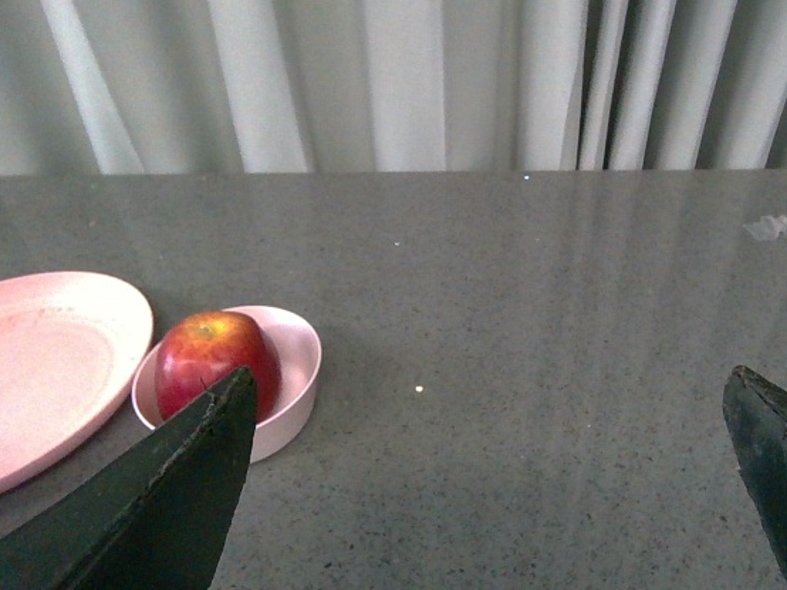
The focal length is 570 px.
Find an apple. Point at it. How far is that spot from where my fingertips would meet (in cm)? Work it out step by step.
Where the fingertips would meet: pixel (488, 382), depth ≈ 10.0 cm
Apple: pixel (213, 341), depth ≈ 35.0 cm
Ahead = object depth - fingertip depth = 35.0 - 10.0 = 25.0 cm
Right of the fingertips ≈ -15.0 cm
Down from the fingertips ≈ 3.1 cm
Distance = √(ahead² + right² + down²) = √(25.0² + (-15.0)² + 3.1²) = 29.3 cm
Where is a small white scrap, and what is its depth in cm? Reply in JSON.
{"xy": [770, 228], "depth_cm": 60.7}
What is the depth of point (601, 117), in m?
0.67
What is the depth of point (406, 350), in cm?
44.8
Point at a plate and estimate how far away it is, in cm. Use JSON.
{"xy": [68, 333], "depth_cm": 46.7}
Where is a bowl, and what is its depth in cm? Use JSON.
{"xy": [296, 341], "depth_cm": 41.9}
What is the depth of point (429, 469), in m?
0.36
